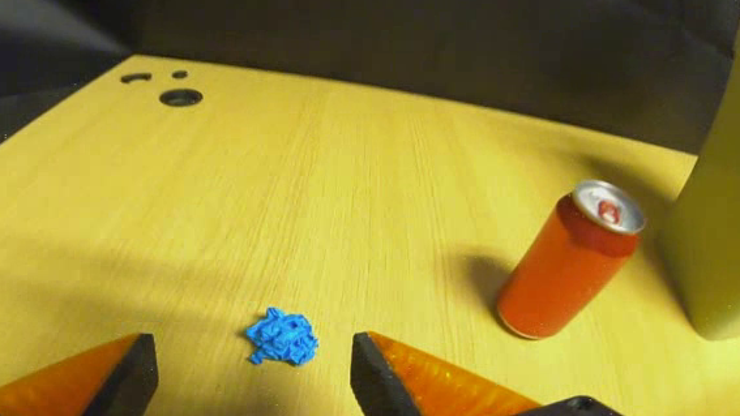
For the log: distance between the surface at column 17, row 235 and the surface at column 441, row 14? A rough figure will do. ~52 centimeters
Along the viewing direction, how far away is the surface at column 454, row 305? A rough figure will do. ~29 centimeters
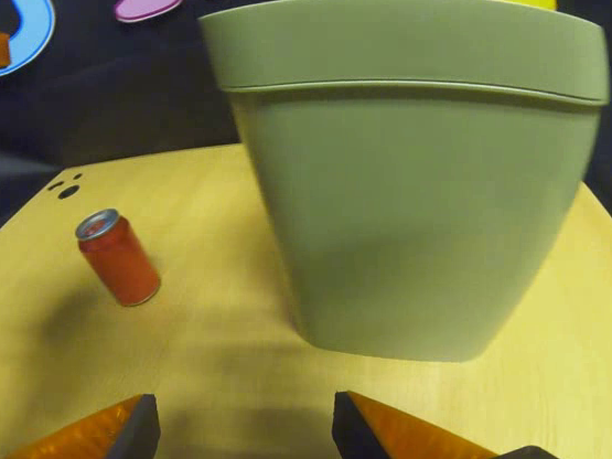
For the log: distance between the surface at column 415, row 45 and the surface at column 68, row 308? A rough figure will do. ~47 centimeters
Along the viewing direction, how far away is the surface at column 217, row 129? A rough figure will do. ~63 centimeters
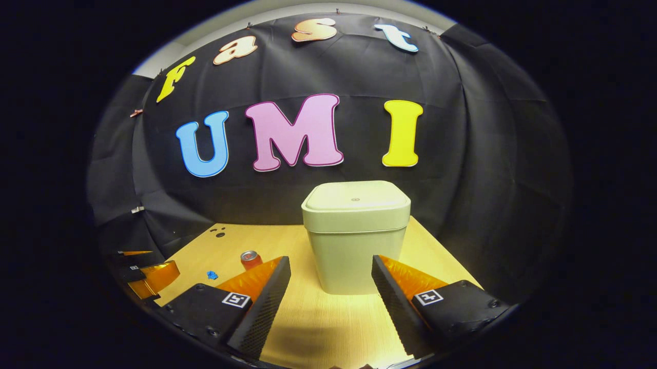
For the log: distance between the surface at column 279, row 251 and the surface at column 312, row 76? A rough figure will do. ~74 centimeters
Along the viewing direction, how far away is the surface at column 318, row 137? A rough figure will do. ~55 centimeters
